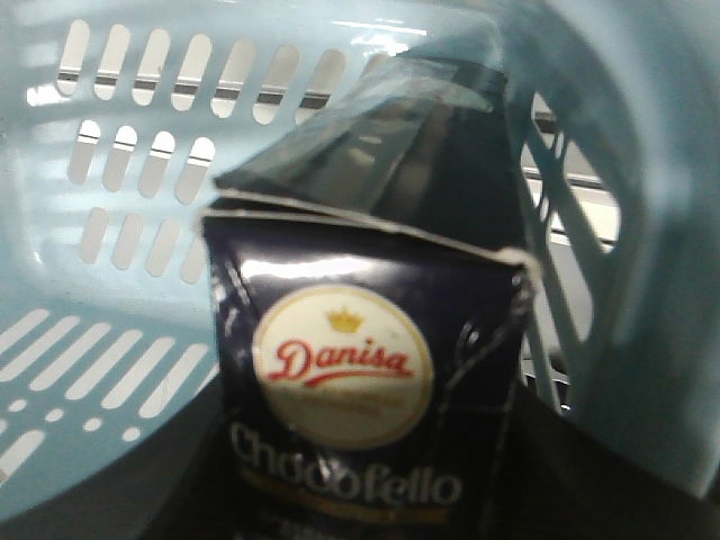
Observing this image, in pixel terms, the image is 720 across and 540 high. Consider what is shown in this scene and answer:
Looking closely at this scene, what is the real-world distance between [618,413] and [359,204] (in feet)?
0.198

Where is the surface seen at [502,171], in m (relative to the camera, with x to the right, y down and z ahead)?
(0.024, -0.014, 0.093)

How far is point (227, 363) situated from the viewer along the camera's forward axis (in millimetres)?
78

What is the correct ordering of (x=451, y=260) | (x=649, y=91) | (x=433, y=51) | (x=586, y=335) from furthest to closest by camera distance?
(x=433, y=51) > (x=586, y=335) > (x=649, y=91) > (x=451, y=260)

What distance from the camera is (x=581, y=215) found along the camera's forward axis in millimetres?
148

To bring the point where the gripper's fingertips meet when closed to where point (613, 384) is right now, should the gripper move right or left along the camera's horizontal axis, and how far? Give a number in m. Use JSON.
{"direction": "right", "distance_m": 0.044}

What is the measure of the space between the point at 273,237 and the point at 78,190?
226mm

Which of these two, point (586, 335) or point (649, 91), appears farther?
point (586, 335)

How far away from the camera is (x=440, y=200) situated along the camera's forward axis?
0.248 feet

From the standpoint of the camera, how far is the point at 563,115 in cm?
16.6

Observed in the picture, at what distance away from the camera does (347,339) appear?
7.3cm

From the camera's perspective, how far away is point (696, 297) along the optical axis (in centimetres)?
7.7

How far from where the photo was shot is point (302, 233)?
68mm

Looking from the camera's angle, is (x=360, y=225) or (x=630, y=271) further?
(x=630, y=271)

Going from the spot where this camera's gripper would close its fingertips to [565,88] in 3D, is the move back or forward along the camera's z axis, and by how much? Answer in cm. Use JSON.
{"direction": "forward", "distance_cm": 4.7}

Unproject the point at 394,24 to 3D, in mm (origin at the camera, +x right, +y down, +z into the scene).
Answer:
(13, -85, 207)

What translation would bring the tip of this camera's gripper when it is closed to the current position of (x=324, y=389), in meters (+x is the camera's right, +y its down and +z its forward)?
(-0.005, -0.011, -0.045)

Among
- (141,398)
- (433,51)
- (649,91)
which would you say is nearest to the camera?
(649,91)

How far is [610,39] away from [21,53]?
24.1 centimetres

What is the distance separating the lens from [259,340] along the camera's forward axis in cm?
7.5

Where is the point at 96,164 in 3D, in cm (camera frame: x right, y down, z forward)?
(-11.9, -4.0, 25.3)

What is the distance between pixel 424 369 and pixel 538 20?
14.0 centimetres

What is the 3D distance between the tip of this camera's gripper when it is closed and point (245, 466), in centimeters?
4.0

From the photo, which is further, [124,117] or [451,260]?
[124,117]

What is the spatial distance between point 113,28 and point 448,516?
0.751ft

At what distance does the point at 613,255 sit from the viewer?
0.329 feet
